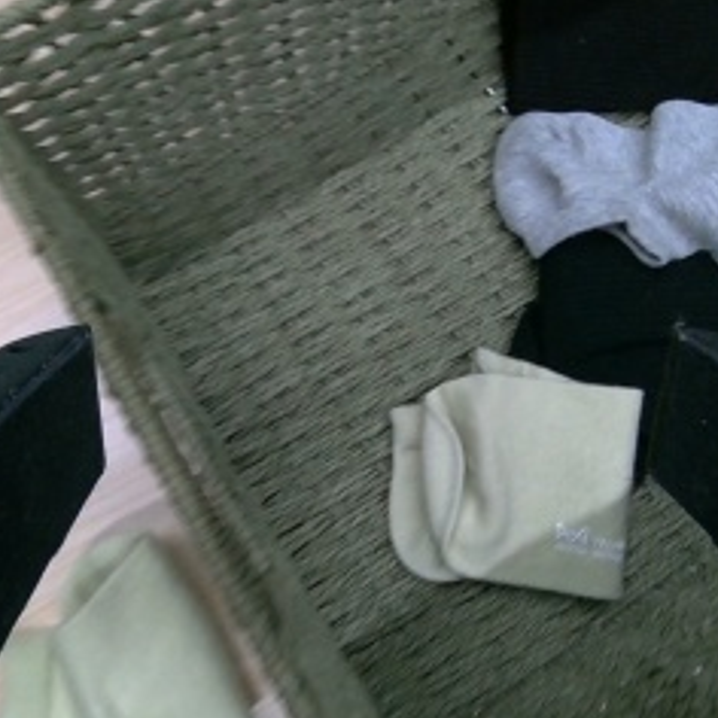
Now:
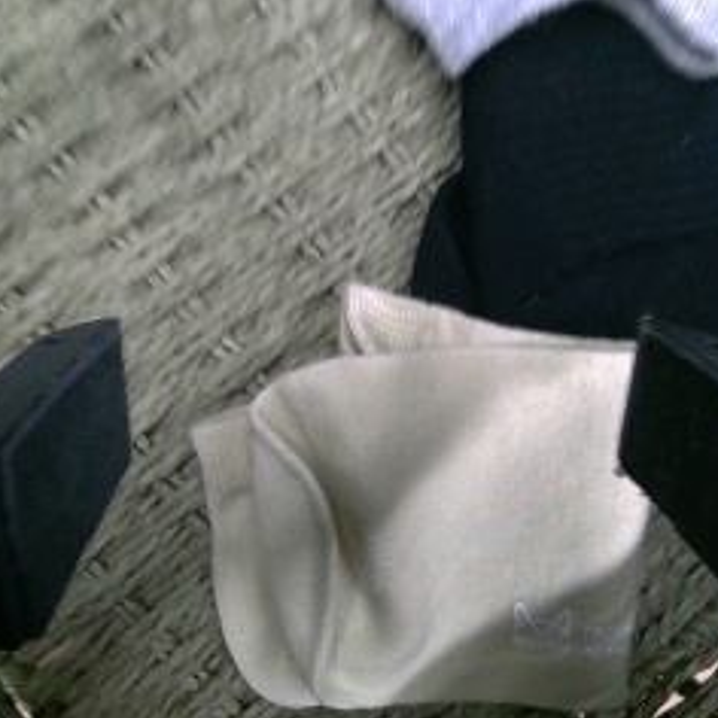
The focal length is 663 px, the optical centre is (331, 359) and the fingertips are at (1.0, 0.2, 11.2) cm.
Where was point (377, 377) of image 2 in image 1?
[490, 388]
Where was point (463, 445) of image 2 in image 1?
[535, 428]
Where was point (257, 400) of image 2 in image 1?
[429, 394]
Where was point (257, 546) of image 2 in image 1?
[418, 479]
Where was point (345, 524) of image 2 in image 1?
[470, 466]
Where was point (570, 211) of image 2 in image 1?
[591, 322]
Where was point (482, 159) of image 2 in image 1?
[548, 296]
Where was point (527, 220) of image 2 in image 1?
[570, 324]
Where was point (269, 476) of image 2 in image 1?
[432, 436]
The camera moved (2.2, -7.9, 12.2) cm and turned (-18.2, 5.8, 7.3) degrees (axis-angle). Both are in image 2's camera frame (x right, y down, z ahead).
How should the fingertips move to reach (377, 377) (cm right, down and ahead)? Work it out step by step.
Same point in image 1: (490, 388)
Lens distortion: small
Without the rotation = (490, 388) rotated by (18.2, -5.8, -7.3) degrees = (414, 158)
Shift in y = 158 - 377 = -219 px
Pixels from centre = 158 - 359 = -201 px
Depth = (focal length * move down - pixels from centre * move ahead) / shift = (663 * (-7.9) - (-201) * 12.2) / (-219) = (-5237.7 - (-2452.2)) / (-219) = -2785.5 / (-219) = 12.7 cm
Right of the camera = (x - centre x) * depth / focal length = (377 - 331) * 12.7 / 663 = 0.9 cm
Down from the camera = (y - centre y) * depth / focal length = (377 - 359) * 12.7 / 663 = 0.3 cm
From the fingertips = (right, down, depth) - fingertips = (0.9, 0.3, 12.7) - (1.0, 0.2, 11.2) = (-0.1, 0.1, 1.5) cm
Between the fingers? maybe
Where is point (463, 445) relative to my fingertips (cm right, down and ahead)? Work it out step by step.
Same point in image 1: (535, 428)
Lens distortion: small
Without the rotation = (535, 428) rotated by (18.2, -5.8, -7.3) degrees = (461, 194)
Shift in y = 194 - 445 = -251 px
Pixels from centre = 194 - 359 = -165 px
Depth = (focal length * move down - pixels from centre * move ahead) / shift = (663 * (-7.9) - (-165) * 12.2) / (-251) = (-5237.7 - (-2013)) / (-251) = -3224.7 / (-251) = 12.8 cm
Right of the camera = (x - centre x) * depth / focal length = (463 - 331) * 12.8 / 663 = 2.5 cm
Down from the camera = (y - centre y) * depth / focal length = (445 - 359) * 12.8 / 663 = 1.7 cm
From the fingertips = (right, down, depth) - fingertips = (2.5, 1.7, 12.8) - (1.0, 0.2, 11.2) = (1.5, 1.5, 1.6) cm
Between the fingers? no
